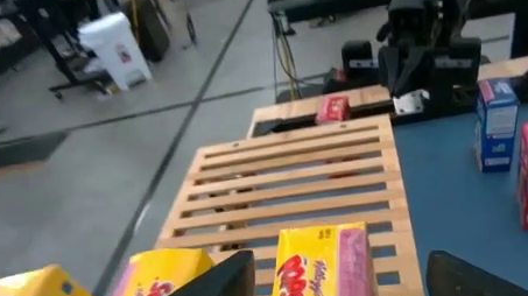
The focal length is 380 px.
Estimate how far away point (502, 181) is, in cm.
55.6
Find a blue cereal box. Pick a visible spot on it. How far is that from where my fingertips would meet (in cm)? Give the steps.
Where the fingertips would meet: at (342, 266), depth ~ 11.0 cm
Blue cereal box: at (494, 125), depth ~ 51.7 cm
Forward = object depth - fingertip depth = 51.7 - 11.0 = 40.7 cm
Right of the fingertips ~ 24.8 cm
Down from the fingertips ~ -12.3 cm
Total distance = sqrt(forward**2 + right**2 + down**2) = sqrt(40.7**2 + 24.8**2 + (-12.3)**2) = 49.2 cm
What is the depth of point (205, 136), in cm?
268.1
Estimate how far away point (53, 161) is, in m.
2.98
